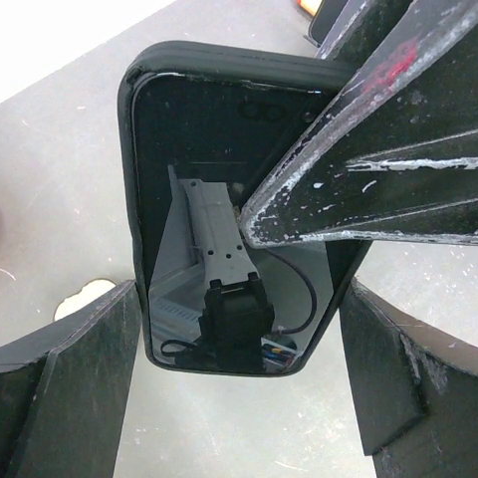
> does the phone at [211, 115] fall within 2 inches of gripper tips
Write 1 for yes and 0 for no.
0
